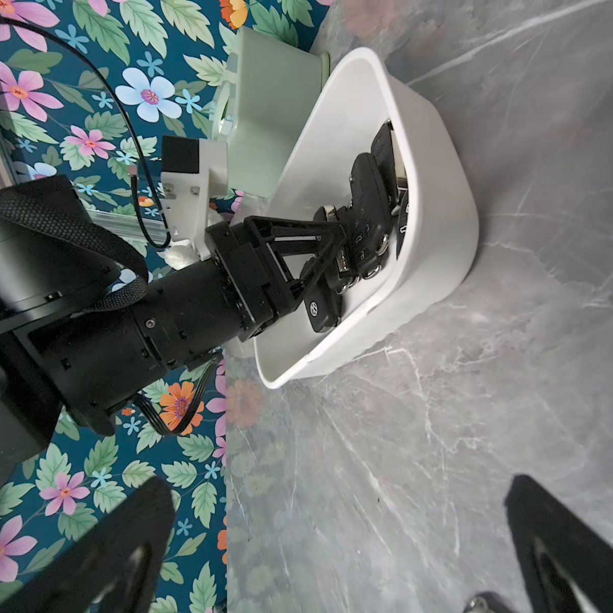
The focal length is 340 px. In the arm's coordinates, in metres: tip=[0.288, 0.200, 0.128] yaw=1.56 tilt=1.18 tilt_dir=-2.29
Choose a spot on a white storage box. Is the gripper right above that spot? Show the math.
White storage box: at (363, 98)
Where the gripper would land: (572, 449)
Error right in the image ~ -0.088 m
Error up in the image ~ 0.205 m
Image right, in the arm's axes = (cos(yaw), sin(yaw)) = (cos(1.56), sin(1.56)) = (0.011, 1.000)
Image up, in the arm's axes = (-sin(yaw), cos(yaw)) = (-1.000, 0.011)
Move = error right * image right + error up * image up = -0.088 * (0.011, 1.000) + 0.205 * (-1.000, 0.011) = (-0.206, -0.086) m
Target = tip + move = (0.288, 0.200) + (-0.206, -0.086) = (0.082, 0.114) m
Length of the move = sqrt((-0.206)**2 + (-0.086)**2) = 0.223 m
Lined up (within 0.02 m)? 0.223 >= 0.02, so no
